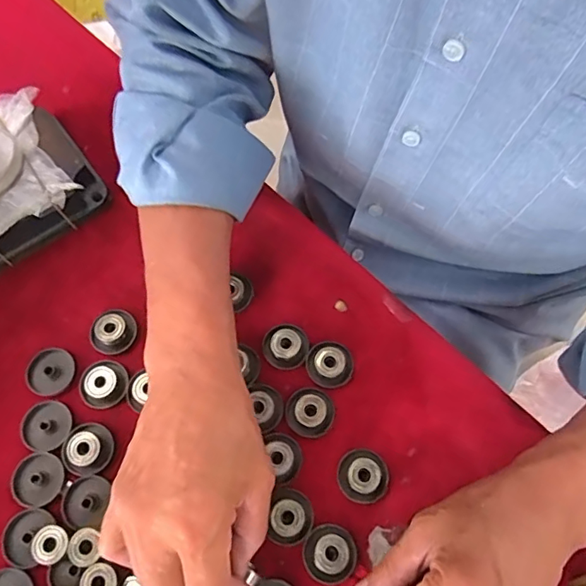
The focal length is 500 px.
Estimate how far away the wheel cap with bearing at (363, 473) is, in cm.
32.9
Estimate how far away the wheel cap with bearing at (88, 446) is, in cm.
33.2
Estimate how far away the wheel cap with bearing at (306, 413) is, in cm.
34.3
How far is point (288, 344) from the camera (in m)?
0.355
